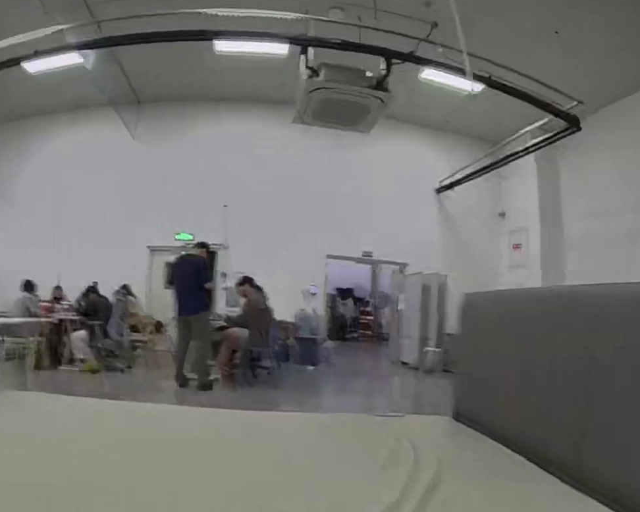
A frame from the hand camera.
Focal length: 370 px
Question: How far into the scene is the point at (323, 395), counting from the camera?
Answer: 408.2 cm.

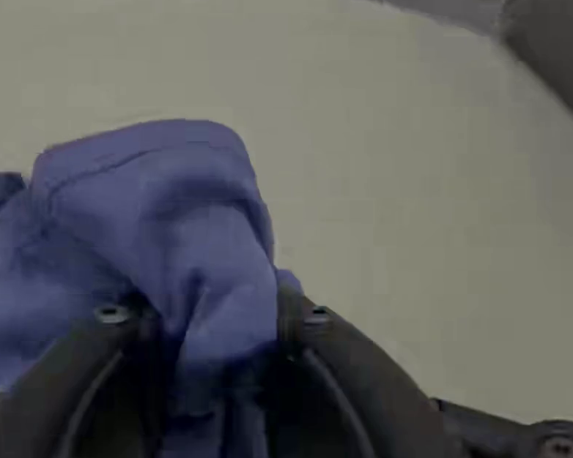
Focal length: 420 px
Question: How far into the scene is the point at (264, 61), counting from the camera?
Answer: 70.1 cm.

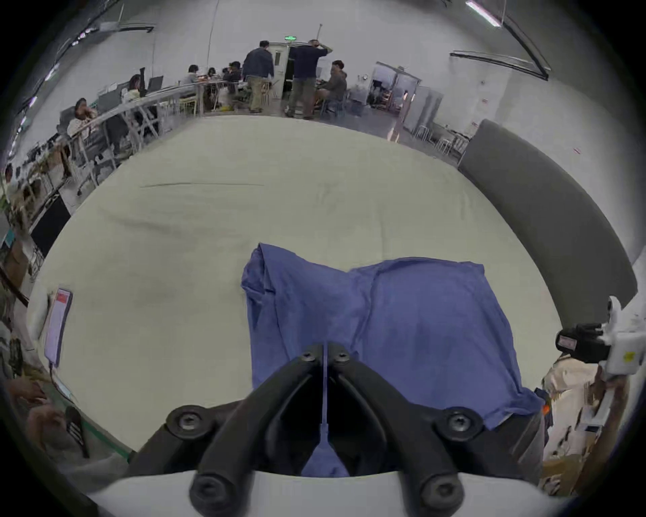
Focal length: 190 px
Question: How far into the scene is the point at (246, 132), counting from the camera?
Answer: 70.5 cm.

